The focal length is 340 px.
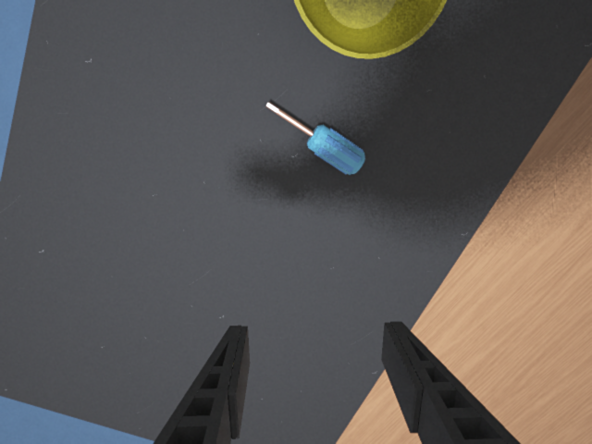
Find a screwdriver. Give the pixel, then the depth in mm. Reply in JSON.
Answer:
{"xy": [328, 144], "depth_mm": 272}

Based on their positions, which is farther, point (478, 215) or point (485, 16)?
point (478, 215)

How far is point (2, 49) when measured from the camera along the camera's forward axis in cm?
108.4

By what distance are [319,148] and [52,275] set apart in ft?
0.925

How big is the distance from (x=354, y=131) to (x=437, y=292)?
186 mm

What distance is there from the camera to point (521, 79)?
0.925 feet

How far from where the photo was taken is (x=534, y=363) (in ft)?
1.245

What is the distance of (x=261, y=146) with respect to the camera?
294 millimetres

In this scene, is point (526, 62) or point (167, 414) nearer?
point (526, 62)

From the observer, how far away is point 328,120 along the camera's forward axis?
288 millimetres

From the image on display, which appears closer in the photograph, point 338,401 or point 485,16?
point 485,16

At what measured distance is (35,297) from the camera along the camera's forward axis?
0.335m

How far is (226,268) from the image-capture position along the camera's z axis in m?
0.330

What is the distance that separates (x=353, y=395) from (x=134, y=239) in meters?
0.290

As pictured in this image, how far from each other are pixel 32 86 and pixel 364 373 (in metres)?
0.412

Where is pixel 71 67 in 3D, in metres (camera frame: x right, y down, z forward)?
(-0.178, -0.123, 0.270)

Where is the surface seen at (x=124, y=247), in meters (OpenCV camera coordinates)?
(-0.162, 0.024, 0.320)

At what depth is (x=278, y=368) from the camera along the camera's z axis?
1.215ft
